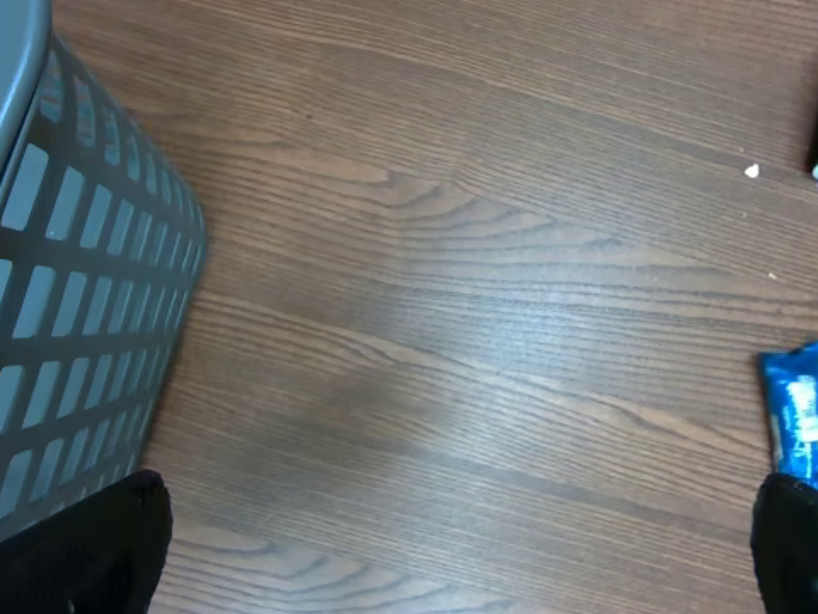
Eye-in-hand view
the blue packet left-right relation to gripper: right
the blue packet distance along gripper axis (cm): 25.2
